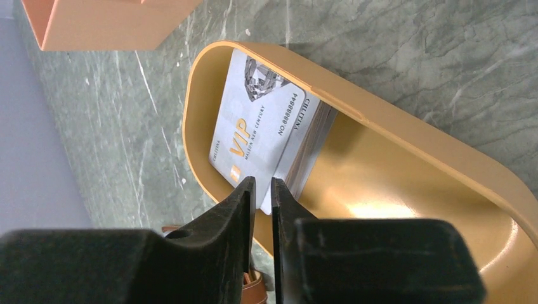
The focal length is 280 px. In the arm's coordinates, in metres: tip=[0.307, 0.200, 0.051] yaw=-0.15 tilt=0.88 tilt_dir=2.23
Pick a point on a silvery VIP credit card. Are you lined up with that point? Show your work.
Silvery VIP credit card: pixel (262, 101)
Spot straight below the gripper: (309, 163)
Error right in the image ≈ -0.010 m
Error up in the image ≈ 0.043 m
Image right, in the arm's axes = (cos(yaw), sin(yaw)) = (cos(-0.15), sin(-0.15)) = (0.989, -0.149)
Image up, in the arm's axes = (-sin(yaw), cos(yaw)) = (0.149, 0.989)
Move = error right · image right + error up · image up = -0.010 · (0.989, -0.149) + 0.043 · (0.149, 0.989) = (-0.003, 0.044) m
New position = tip + move = (0.307, 0.200) + (-0.003, 0.044) = (0.304, 0.244) m
Distance to move = √((-0.003)² + 0.044²) = 0.044 m
Lined up (within 0.02 m)? 0.044 ≥ 0.02, so no
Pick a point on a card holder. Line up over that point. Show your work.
Card holder: pixel (394, 170)
Spot straight below the gripper: (309, 163)
Error right in the image ≈ 0.055 m
Error up in the image ≈ 0.010 m (measured parallel to the ground, though from here the point appears below the landing spot)
Image right, in the arm's axes = (cos(yaw), sin(yaw)) = (cos(-0.15), sin(-0.15)) = (0.989, -0.149)
Image up, in the arm's axes = (-sin(yaw), cos(yaw)) = (0.149, 0.989)
Move = error right · image right + error up · image up = 0.055 · (0.989, -0.149) + 0.010 · (0.149, 0.989) = (0.056, 0.002) m
New position = tip + move = (0.307, 0.200) + (0.056, 0.002) = (0.363, 0.202) m
Distance to move = √(0.056² + 0.002²) = 0.056 m
Already lined up (within 0.02 m)? 0.056 ≥ 0.02, so no
